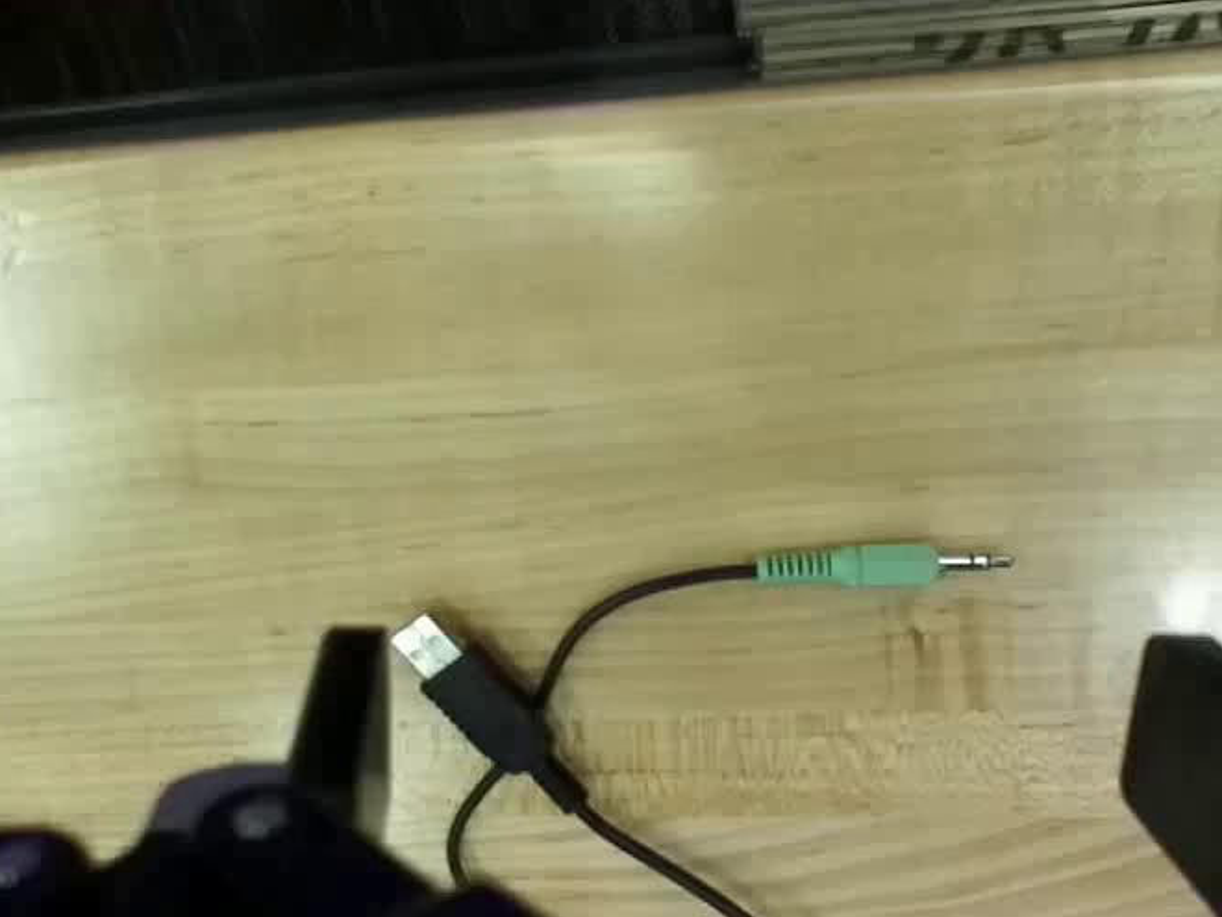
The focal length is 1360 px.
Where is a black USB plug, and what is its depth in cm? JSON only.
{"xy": [486, 704], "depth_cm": 29.7}
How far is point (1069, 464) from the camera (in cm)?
27.2
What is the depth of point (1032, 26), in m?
0.575
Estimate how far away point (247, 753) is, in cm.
32.8
